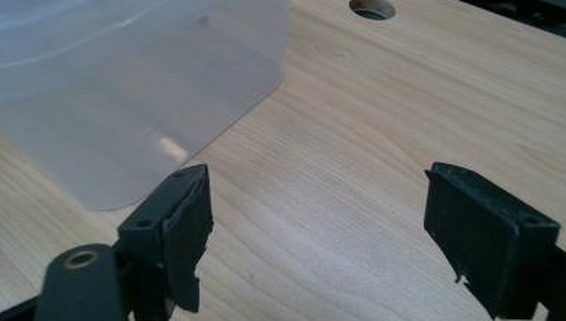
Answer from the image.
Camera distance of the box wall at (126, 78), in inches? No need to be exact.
5in.
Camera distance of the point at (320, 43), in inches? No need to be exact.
11in.
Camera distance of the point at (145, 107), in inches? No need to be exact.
6in.
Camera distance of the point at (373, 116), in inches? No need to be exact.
9in.
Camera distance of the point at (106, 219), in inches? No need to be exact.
7in.
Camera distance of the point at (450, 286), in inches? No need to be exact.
7in.
